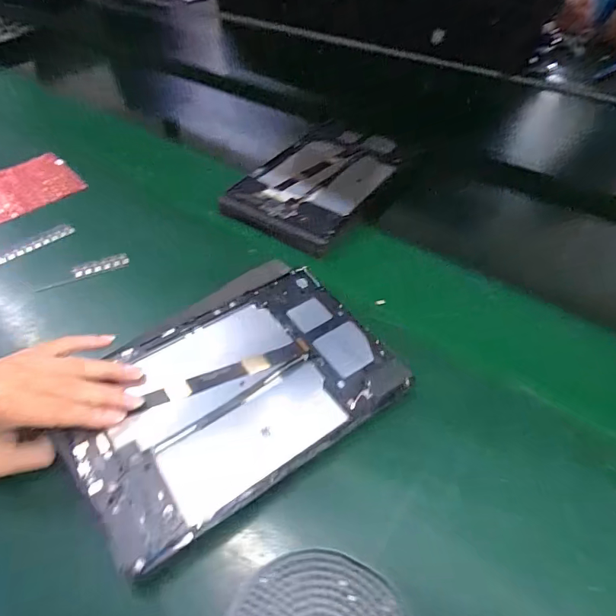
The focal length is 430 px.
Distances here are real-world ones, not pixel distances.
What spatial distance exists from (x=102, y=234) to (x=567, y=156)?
2.816 ft

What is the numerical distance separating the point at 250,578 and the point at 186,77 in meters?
0.861

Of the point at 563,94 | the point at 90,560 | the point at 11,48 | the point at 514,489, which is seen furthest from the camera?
the point at 11,48

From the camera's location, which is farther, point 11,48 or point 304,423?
point 11,48

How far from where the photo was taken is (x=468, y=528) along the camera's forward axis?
0.299 metres

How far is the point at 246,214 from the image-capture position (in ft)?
1.634

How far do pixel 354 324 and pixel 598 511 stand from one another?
8.19 inches

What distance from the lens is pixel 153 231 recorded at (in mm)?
496

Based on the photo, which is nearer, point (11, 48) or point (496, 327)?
point (496, 327)

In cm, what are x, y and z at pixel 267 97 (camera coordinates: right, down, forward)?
(-7.3, -37.1, 75.2)

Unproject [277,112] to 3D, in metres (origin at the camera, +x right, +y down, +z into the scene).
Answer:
(-0.054, -0.337, 0.738)

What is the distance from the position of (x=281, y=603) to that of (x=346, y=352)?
17.9 cm

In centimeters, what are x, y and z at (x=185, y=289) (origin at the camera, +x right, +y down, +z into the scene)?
(-13.7, -2.0, 46.6)

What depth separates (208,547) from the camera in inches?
11.15

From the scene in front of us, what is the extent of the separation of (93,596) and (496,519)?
27.2cm

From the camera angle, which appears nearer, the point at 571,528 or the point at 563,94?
the point at 571,528

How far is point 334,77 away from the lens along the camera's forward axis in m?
0.967

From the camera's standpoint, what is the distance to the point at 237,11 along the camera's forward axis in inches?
42.70

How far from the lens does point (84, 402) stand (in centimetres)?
28.6

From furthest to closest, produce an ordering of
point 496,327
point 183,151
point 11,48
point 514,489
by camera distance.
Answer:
point 11,48 → point 183,151 → point 496,327 → point 514,489

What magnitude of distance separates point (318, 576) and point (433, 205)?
1.763 ft

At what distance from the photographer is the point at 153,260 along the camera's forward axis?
47.0cm

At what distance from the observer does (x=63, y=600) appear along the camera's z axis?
26.3cm
